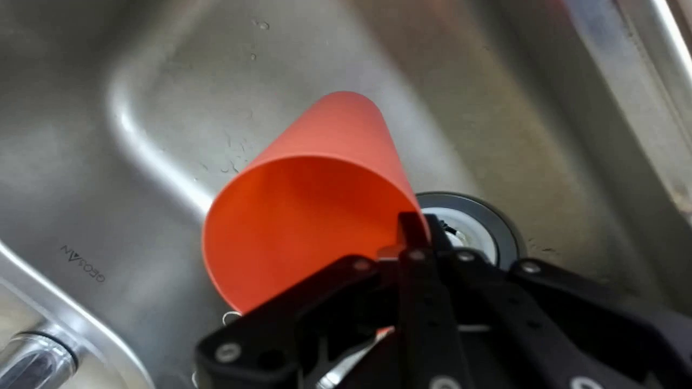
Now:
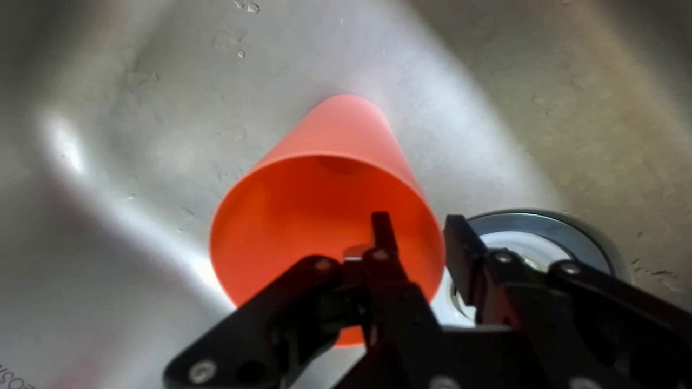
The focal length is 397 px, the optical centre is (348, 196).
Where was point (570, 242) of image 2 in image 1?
[487, 220]
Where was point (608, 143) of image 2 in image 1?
[512, 151]
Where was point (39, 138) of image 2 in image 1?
[101, 102]
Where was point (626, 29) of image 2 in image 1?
[525, 73]
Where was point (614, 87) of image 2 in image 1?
[517, 112]
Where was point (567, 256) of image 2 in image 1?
[486, 231]
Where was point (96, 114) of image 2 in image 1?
[142, 88]
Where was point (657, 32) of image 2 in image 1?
[545, 78]
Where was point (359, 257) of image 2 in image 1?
on the gripper
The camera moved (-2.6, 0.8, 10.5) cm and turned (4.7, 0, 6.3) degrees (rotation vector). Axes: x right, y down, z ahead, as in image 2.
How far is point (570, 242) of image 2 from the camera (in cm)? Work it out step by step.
Match in image 1: (487, 220)
Lens distortion: small
Corrected for the turn = (487, 220) rotated by (-4.7, 0, -6.3) degrees = (492, 237)
Parallax in x = 492 - 570 = -78 px
Pixels from centre = 492 - 348 = 144 px
Depth = (focal length · move right - pixels from centre · move ahead) / parallax = (397 · (-2.6) - 144 · 10.5) / (-78) = (-1032.2 - 1512) / (-78) = -2544.2 / (-78) = 32.6 cm
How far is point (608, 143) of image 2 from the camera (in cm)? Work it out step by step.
Match in image 1: (512, 151)
Lens distortion: small
Corrected for the turn = (512, 151) rotated by (-4.7, 0, -6.3) degrees = (507, 166)
Parallax in x = 507 - 608 = -101 px
Pixels from centre = 507 - 348 = 159 px
Depth = (focal length · move right - pixels from centre · move ahead) / parallax = (397 · (-2.6) - 159 · 10.5) / (-101) = (-1032.2 - 1669.5) / (-101) = -2701.7 / (-101) = 26.7 cm
